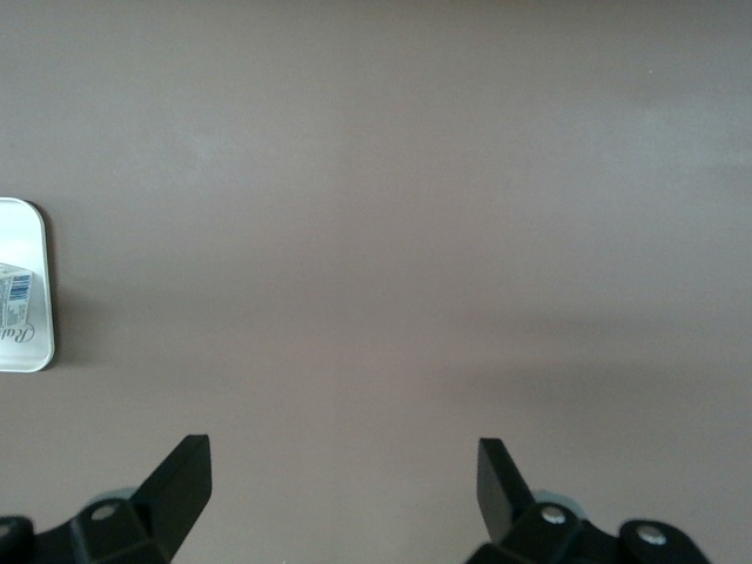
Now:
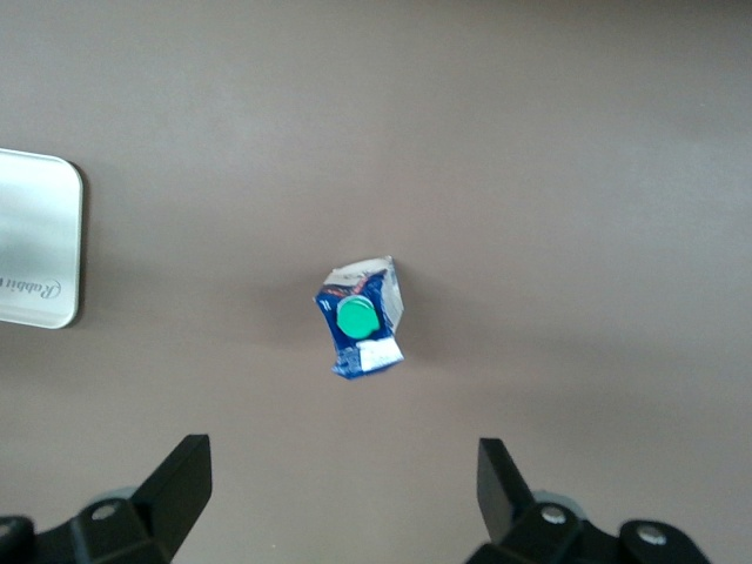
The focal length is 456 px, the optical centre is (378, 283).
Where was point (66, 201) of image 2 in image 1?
[28, 241]
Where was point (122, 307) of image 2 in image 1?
[101, 341]
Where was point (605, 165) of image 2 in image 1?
[563, 139]
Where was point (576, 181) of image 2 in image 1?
[537, 159]
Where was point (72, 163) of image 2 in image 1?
[30, 202]
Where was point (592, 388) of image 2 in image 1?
[579, 359]
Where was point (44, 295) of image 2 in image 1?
[18, 339]
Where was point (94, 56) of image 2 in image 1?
[38, 91]
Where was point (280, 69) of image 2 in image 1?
[230, 83]
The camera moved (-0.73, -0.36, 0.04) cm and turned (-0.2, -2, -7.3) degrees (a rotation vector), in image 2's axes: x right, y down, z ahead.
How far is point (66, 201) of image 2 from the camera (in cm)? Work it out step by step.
Match in image 1: (28, 241)
Lens distortion: small
Without the rotation = (28, 241) rotated by (0.2, 2, 7.3) degrees = (60, 198)
Shift in x = 60 - 66 = -6 px, too small to triangulate
Depth: about 57.0 cm
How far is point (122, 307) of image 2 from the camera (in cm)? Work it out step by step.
Match in image 1: (101, 341)
Lens distortion: small
Without the rotation = (101, 341) rotated by (0.2, 2, 7.3) degrees = (118, 304)
Shift in x = 118 - 122 = -4 px, too small to triangulate
Depth: about 59.5 cm
